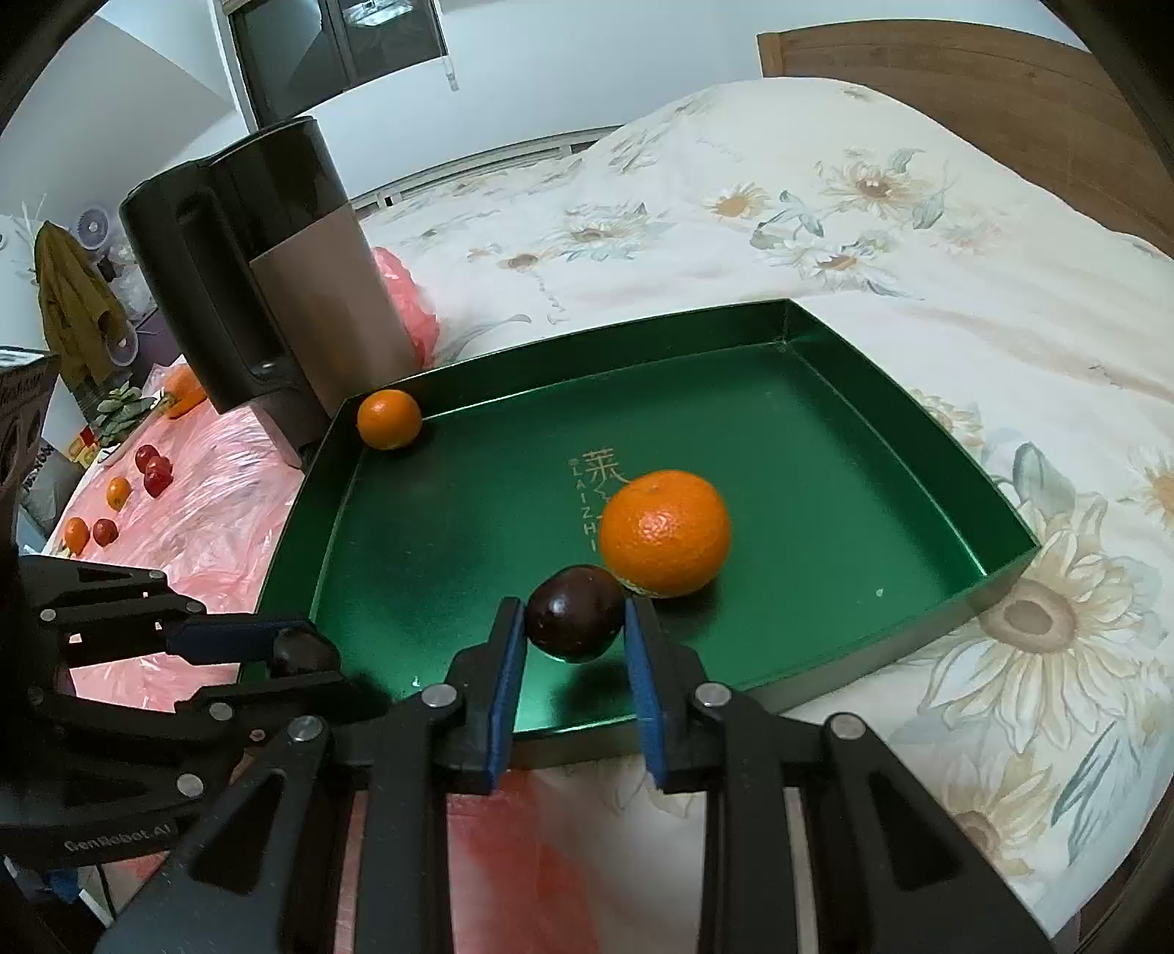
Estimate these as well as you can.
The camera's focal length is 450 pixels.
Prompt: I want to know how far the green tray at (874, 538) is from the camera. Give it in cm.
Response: ~15.5 centimeters

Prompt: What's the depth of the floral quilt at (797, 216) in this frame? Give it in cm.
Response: ~39.7 centimeters

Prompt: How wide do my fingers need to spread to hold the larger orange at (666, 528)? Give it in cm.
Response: ~4.3 centimeters

